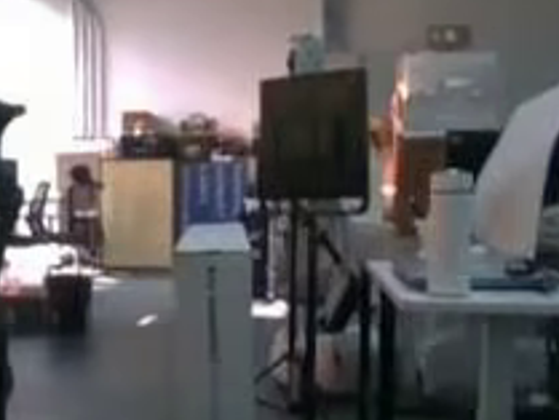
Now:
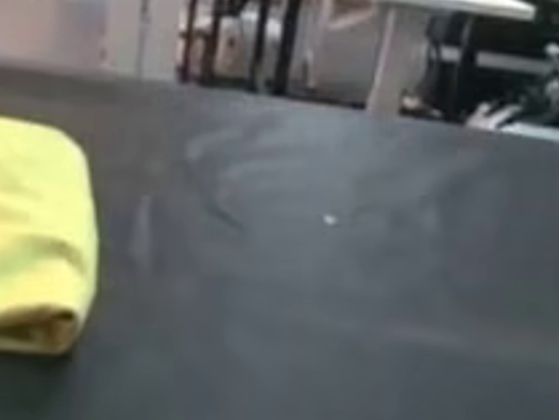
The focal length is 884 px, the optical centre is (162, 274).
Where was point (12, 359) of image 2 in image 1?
out of view
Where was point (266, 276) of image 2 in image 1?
out of view
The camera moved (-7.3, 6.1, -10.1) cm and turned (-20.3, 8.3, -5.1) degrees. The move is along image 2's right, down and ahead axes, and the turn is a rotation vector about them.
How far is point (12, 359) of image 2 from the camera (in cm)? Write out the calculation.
Match in image 1: out of view, so can't triangulate
Depth by eye: about 36.3 cm
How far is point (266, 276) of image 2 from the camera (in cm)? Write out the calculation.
Match in image 1: out of view, so can't triangulate
Depth by eye: about 45.8 cm
